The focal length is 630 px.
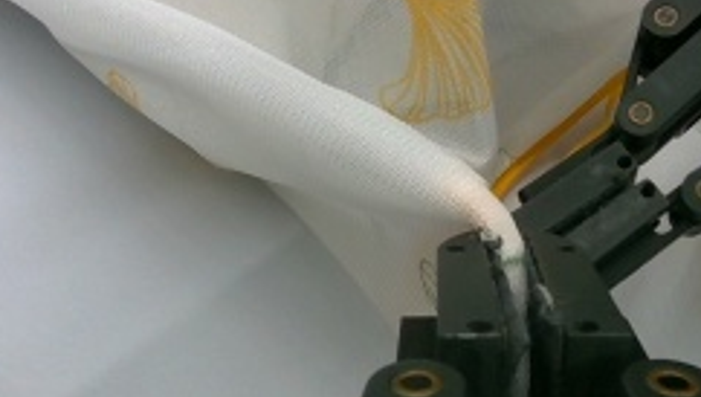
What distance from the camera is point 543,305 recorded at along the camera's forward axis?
8.4 cm

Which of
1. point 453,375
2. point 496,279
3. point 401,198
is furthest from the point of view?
point 401,198

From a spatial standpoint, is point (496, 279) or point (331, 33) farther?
point (331, 33)

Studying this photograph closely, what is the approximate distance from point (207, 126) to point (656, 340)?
15.9 cm

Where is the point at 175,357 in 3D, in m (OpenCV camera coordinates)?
(-0.045, 0.042, 0.172)

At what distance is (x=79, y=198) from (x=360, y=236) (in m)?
0.086

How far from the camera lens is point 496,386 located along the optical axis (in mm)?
77

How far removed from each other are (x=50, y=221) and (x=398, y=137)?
0.116m

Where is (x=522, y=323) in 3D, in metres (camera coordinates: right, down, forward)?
(0.025, 0.018, 0.088)

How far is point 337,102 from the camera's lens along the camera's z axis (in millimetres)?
126

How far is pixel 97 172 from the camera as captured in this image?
8.05 inches

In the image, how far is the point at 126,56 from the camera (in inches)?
5.63

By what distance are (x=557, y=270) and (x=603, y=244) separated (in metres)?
0.045

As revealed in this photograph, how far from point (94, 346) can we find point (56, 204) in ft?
0.153

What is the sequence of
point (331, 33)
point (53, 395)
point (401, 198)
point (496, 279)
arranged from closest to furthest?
point (496, 279), point (401, 198), point (53, 395), point (331, 33)

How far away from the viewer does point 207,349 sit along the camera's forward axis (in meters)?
0.175

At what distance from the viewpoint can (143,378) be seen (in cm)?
16.7

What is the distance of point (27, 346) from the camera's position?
16.8 cm

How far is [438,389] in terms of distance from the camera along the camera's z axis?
6.9 centimetres

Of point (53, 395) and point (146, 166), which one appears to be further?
point (146, 166)

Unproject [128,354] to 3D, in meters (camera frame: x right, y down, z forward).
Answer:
(-0.056, 0.041, 0.171)

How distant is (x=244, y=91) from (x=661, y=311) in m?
0.166
